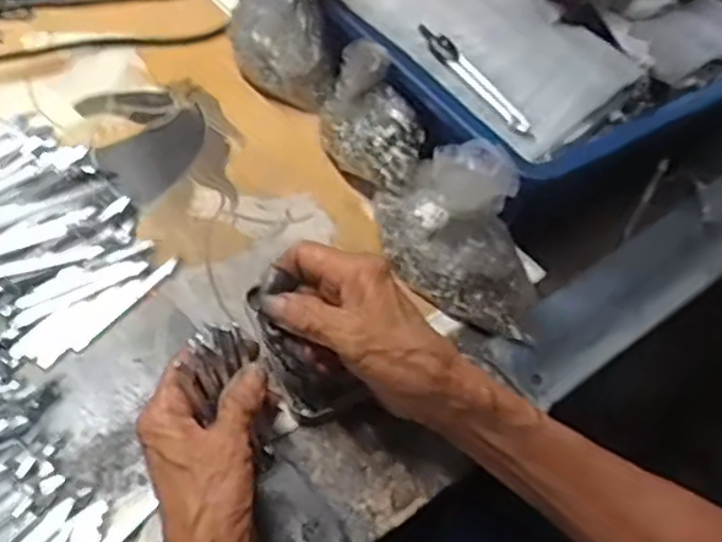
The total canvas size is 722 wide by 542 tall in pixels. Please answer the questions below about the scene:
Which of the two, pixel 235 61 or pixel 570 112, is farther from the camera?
pixel 235 61

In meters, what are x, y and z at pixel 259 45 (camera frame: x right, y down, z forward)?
(-0.083, -0.184, 0.583)

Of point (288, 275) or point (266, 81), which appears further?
point (266, 81)

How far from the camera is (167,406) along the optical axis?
35.9 centimetres

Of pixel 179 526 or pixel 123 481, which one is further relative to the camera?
pixel 123 481

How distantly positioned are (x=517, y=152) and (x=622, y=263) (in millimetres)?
104

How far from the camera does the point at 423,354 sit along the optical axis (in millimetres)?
373

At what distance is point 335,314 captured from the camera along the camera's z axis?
378 millimetres

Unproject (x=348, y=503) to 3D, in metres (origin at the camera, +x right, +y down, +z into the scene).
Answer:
(-0.009, 0.125, 0.415)

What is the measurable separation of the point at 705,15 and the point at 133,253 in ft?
1.467

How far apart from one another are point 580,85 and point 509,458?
0.244m

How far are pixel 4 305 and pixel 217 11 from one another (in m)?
0.355

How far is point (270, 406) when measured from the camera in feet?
1.335

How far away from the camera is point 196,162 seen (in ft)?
1.777

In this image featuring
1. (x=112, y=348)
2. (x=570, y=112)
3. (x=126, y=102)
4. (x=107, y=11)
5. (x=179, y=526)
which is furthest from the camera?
(x=107, y=11)

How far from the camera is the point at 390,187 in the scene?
51.6 centimetres

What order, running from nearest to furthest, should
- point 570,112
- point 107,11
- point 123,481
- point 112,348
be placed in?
point 123,481 → point 112,348 → point 570,112 → point 107,11

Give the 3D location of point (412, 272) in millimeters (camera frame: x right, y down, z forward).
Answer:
(32, 0, 501)

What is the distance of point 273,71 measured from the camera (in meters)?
0.581

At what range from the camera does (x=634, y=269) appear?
0.527 m

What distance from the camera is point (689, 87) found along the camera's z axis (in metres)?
0.553

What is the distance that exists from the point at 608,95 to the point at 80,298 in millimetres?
367

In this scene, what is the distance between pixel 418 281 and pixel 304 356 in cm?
12.6
